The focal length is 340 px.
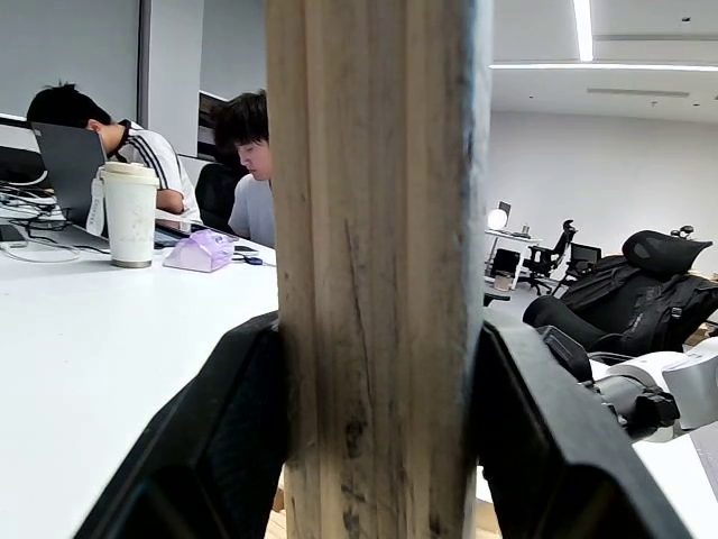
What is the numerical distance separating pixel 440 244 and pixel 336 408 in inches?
1.66

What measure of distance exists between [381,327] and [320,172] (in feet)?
0.110

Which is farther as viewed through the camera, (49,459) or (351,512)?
(49,459)

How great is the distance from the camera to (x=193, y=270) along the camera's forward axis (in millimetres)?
682

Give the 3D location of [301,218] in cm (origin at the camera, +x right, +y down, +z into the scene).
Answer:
(-1.4, -1.5, 7.0)

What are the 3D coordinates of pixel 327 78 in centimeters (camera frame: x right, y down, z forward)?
(-0.8, -4.1, 6.5)

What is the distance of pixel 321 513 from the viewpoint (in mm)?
81

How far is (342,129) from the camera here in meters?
0.065

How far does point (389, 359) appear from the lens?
0.069 metres

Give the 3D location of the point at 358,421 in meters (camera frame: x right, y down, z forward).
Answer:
(-0.002, 0.029, 0.074)

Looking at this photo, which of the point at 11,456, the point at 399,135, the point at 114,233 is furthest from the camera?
the point at 114,233

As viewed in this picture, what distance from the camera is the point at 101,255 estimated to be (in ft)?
2.171

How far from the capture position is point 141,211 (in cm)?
60.5

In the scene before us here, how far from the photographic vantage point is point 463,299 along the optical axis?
0.063 meters

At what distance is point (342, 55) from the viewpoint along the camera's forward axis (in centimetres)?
6.4

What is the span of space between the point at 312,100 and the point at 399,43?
0.062ft

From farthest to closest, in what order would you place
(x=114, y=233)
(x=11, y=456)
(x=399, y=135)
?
(x=114, y=233)
(x=11, y=456)
(x=399, y=135)

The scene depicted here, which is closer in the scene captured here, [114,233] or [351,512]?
[351,512]

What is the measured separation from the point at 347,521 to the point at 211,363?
0.159 feet

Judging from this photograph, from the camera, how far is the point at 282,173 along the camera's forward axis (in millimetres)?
71

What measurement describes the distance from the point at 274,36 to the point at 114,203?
66.8 cm

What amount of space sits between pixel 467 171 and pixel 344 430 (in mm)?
59
